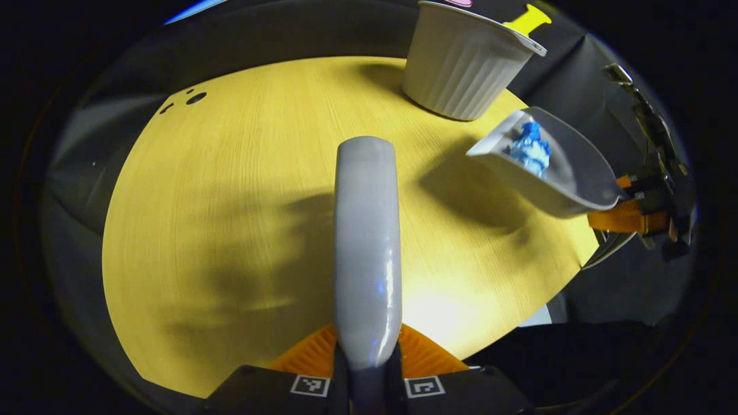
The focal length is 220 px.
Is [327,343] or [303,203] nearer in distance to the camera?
[327,343]

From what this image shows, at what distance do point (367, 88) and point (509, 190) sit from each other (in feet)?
0.866

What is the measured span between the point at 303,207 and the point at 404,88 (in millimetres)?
264

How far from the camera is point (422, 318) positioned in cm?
16.2

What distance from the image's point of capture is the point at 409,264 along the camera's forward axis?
183 millimetres

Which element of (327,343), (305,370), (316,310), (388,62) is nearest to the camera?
(305,370)

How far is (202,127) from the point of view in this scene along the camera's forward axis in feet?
0.716

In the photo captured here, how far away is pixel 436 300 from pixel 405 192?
121mm

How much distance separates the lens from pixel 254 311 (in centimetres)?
14.6

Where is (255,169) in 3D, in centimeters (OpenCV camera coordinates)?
(-11.7, -4.7, 20.1)

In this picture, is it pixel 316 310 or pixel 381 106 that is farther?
pixel 381 106

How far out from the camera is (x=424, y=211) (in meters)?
0.208

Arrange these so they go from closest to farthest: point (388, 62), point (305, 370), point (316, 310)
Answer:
point (305, 370) < point (316, 310) < point (388, 62)

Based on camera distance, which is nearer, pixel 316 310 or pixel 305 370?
pixel 305 370

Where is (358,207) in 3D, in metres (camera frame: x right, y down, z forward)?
(-0.006, 0.000, 0.110)

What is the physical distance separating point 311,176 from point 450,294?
18.5cm

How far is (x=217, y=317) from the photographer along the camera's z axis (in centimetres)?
13.6

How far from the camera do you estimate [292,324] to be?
0.146m

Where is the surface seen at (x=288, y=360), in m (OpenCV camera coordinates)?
(-0.039, 0.082, 0.074)

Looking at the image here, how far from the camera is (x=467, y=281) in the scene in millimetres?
182

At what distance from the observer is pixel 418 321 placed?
16.0 cm

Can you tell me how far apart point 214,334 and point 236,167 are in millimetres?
192

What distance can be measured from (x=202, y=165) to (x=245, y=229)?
116 millimetres
